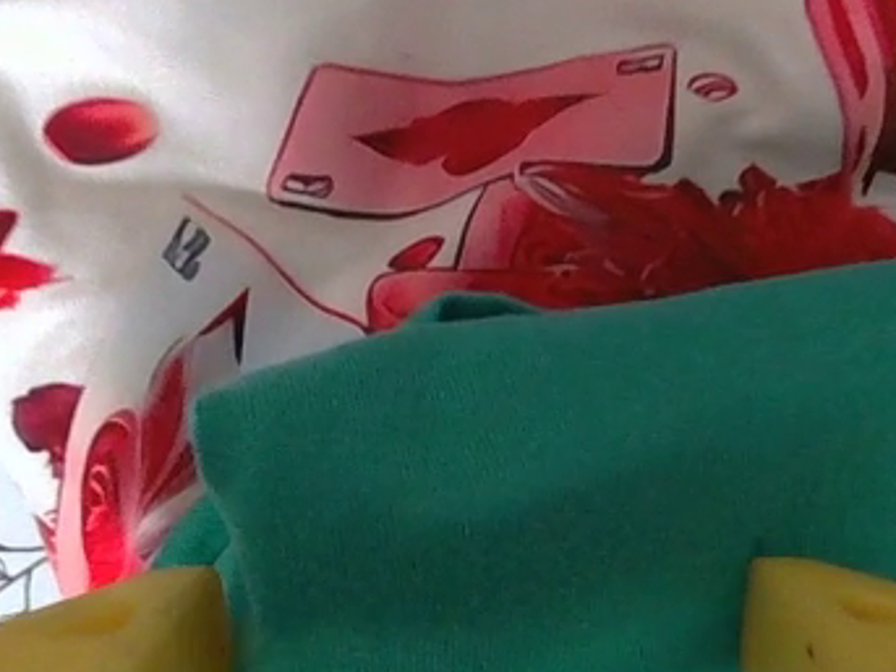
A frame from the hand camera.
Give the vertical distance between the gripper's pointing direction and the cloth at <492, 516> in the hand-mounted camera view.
Up by 0.4 inches.
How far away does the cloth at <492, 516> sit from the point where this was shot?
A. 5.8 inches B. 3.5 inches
B.
